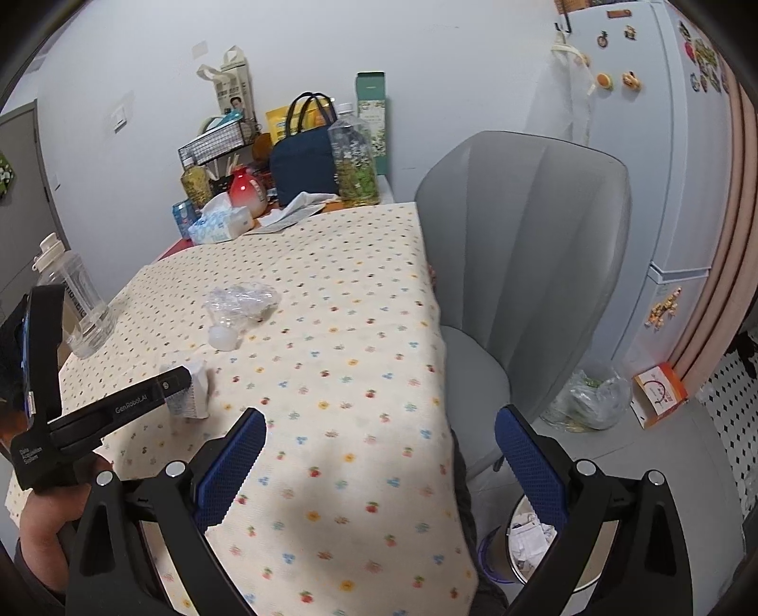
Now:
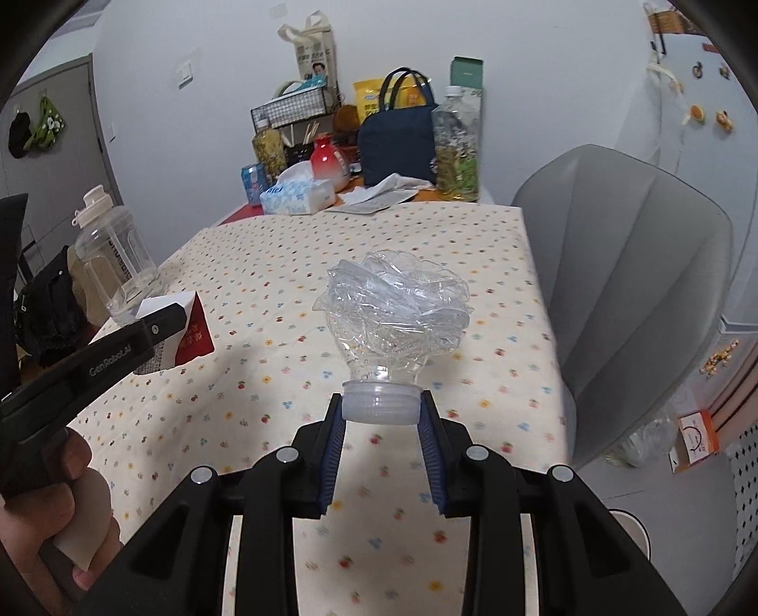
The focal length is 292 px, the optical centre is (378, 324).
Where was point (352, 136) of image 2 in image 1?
[269, 162]
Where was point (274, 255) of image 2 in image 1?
[200, 278]
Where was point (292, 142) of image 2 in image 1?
[216, 176]
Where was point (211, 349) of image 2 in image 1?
moved
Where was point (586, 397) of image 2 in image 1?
[513, 365]
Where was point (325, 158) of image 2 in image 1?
[243, 186]
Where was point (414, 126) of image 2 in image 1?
[315, 145]
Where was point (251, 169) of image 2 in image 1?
[181, 206]
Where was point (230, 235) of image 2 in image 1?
[166, 268]
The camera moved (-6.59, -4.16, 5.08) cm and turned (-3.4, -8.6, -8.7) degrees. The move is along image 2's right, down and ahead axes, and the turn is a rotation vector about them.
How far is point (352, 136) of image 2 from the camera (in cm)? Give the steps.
Same point in image 1: (269, 162)
Lens distortion: too large to triangulate
Depth ≈ 75.9 cm
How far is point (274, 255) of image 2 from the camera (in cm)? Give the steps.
Same point in image 1: (200, 278)
Lens distortion: too large to triangulate
Depth ≈ 42.3 cm
